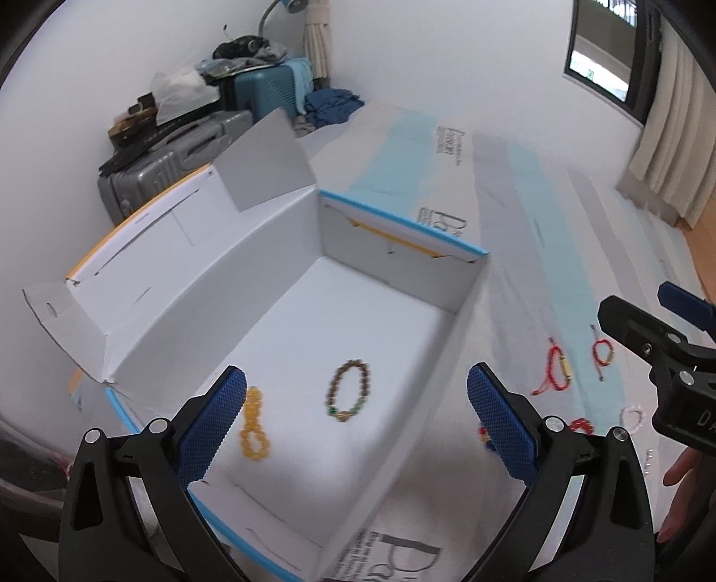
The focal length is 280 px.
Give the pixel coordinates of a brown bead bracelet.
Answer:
[350, 391]

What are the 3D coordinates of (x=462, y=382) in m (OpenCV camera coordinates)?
(0.130, 0.107, 0.305)

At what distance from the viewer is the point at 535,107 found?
0.751 metres

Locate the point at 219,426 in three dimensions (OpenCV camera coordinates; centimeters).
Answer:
(-4.8, 4.7, 8.1)

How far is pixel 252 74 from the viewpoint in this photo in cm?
59.2

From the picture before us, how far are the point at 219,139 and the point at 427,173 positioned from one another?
0.565m

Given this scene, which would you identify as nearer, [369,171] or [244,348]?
[244,348]

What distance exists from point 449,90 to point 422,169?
0.543m

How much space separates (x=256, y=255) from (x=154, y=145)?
1.683ft

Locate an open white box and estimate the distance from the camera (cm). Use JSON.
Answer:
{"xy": [286, 286], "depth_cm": 37.3}

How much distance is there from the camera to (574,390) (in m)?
0.292

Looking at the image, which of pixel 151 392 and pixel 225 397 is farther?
pixel 151 392

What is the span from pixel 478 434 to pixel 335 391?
172mm

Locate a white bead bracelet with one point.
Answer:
[632, 416]

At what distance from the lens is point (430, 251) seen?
31.0 cm

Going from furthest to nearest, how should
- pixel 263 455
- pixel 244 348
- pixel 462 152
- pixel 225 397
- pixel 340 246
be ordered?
pixel 462 152
pixel 340 246
pixel 244 348
pixel 263 455
pixel 225 397

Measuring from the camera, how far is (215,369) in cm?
29.8

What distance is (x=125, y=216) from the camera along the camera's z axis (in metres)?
0.449

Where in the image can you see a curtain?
[671, 148]

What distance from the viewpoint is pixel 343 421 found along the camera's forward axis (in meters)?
0.269

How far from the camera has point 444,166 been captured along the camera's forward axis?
0.716 metres

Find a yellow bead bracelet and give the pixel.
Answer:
[253,425]
